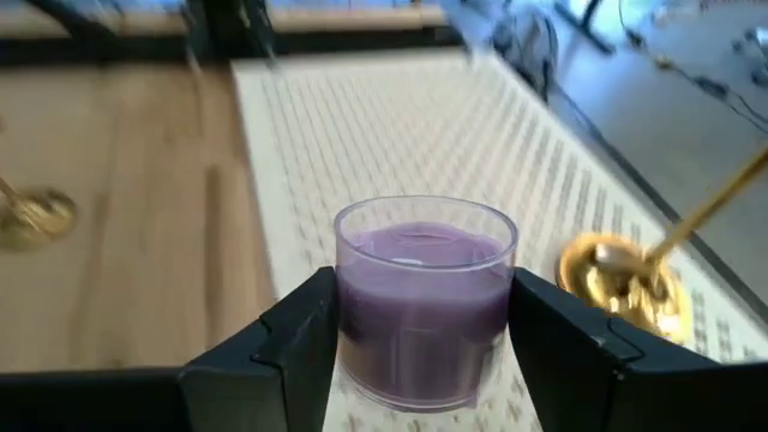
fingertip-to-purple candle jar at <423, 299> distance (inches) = 0.8
